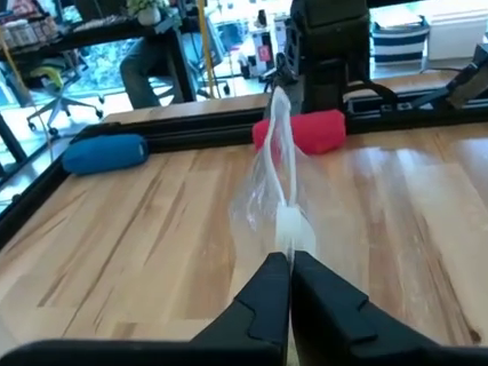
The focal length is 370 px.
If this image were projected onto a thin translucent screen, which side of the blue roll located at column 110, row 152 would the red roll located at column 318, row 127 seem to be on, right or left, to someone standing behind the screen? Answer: left
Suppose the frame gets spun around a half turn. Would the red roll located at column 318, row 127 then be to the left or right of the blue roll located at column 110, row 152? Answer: left
